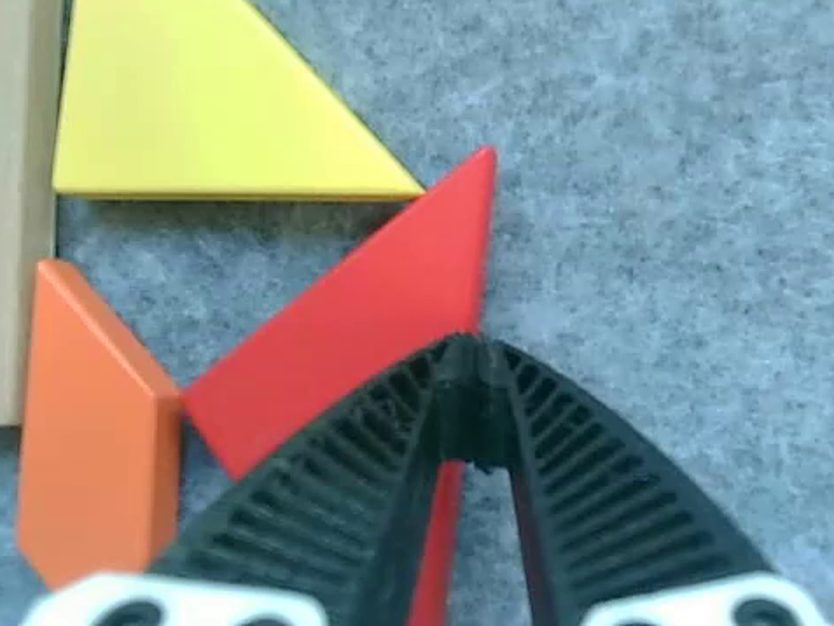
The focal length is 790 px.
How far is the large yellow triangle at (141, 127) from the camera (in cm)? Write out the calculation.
Actual size ≈ 4.5 cm
Endpoints: (71, 193), (263, 16)
Size in the image = √((263 − 71)² + (193 − 16)²) = 261 px
Distance = focal length × actual size / size in the image = 790 × 4.5 / 261 = 13.6 cm
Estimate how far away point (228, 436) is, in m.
0.127
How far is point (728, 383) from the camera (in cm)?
12.9
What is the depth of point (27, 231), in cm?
13.8
